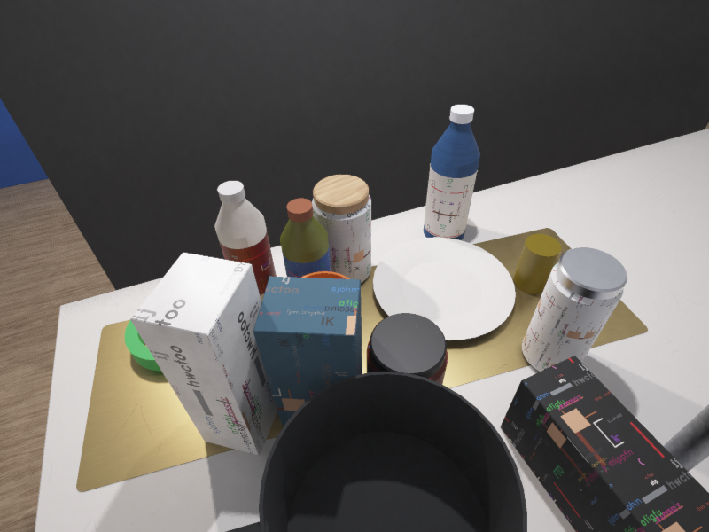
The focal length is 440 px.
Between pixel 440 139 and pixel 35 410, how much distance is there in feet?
4.38

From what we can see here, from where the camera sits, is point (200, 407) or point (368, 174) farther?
point (368, 174)

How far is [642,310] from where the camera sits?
0.59m

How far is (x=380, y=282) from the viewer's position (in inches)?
24.58

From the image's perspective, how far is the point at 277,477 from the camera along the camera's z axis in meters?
0.37

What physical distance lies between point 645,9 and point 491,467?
1.14 m

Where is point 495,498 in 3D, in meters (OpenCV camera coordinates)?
(0.124, 0.204, 0.382)

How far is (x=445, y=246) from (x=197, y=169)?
506 millimetres

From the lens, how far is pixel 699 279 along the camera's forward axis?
0.63m

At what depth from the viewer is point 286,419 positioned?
48.0 cm

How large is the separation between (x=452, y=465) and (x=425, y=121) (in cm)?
75.3

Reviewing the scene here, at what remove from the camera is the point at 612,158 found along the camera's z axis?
872mm

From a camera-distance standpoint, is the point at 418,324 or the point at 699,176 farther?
the point at 699,176

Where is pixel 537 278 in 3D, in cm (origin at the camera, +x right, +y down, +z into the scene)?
(25.0, 1.8, 59.7)

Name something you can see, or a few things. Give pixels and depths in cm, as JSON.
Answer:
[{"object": "box", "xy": [308, 337], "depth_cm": 37.0}, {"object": "bottle", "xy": [452, 177], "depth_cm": 61.2}, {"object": "jar", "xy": [346, 223], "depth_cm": 55.0}]

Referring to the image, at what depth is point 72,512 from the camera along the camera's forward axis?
43.1 centimetres

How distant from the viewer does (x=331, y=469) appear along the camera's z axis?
1.478ft

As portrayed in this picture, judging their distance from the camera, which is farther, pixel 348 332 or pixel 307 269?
pixel 307 269
